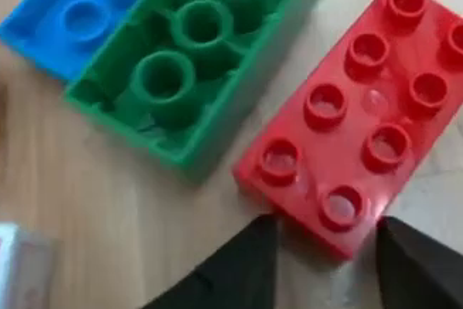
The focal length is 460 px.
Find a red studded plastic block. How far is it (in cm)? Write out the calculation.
Position in the image: (333, 158)
Endpoints: (313, 72), (425, 154)
Size in the image = √((425 − 313)² + (154 − 72)²) = 139 px
Physical size ≈ 3.0 cm
Distance = focal length × physical size / size in the image = 460 × 3.0 / 139 = 9.9 cm
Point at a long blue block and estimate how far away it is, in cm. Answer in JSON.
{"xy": [55, 27], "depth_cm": 11.7}
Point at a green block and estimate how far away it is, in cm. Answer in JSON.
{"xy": [173, 81], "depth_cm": 10.7}
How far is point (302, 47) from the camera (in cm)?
12.9
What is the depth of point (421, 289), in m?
0.08
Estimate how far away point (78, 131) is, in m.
0.12
